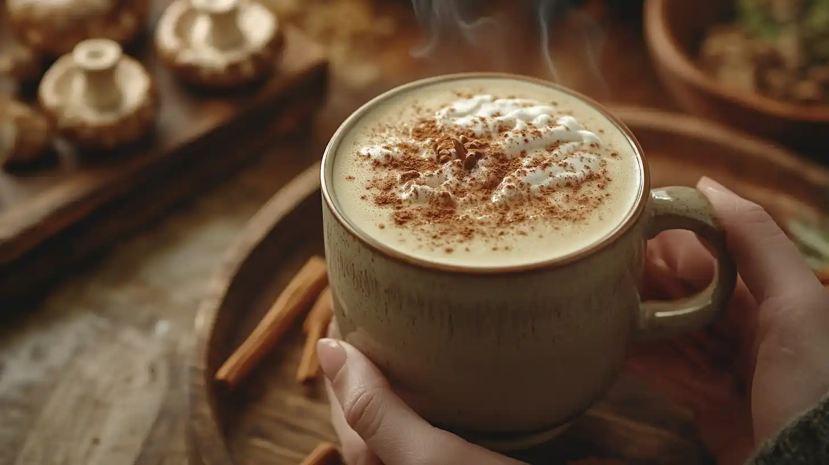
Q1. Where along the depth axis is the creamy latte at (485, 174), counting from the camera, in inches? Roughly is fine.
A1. Approximately 15 in.

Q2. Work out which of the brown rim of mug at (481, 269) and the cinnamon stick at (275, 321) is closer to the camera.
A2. The brown rim of mug is closer.

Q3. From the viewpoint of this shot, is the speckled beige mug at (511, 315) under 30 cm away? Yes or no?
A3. no

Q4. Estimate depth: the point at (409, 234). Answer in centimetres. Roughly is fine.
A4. It's about 37 cm away.

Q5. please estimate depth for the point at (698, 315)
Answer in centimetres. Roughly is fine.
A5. 41 cm from the camera.

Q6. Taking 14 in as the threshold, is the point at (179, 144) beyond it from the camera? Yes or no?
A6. yes

